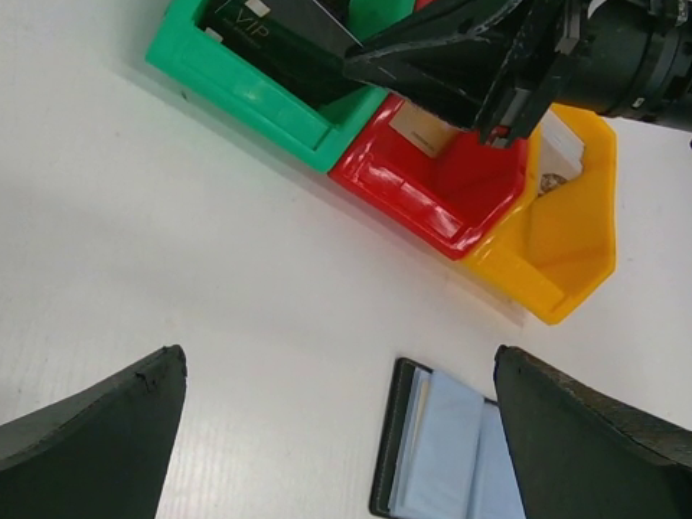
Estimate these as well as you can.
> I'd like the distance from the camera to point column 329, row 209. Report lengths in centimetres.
roughly 37.7 cm
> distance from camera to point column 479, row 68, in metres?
roughly 0.284 m
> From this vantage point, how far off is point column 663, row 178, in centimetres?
roughly 75.1 cm
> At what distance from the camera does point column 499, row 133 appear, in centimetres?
roughly 29.6 cm
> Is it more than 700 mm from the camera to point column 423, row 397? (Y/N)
N
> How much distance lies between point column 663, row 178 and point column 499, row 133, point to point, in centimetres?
roughly 57.0 cm
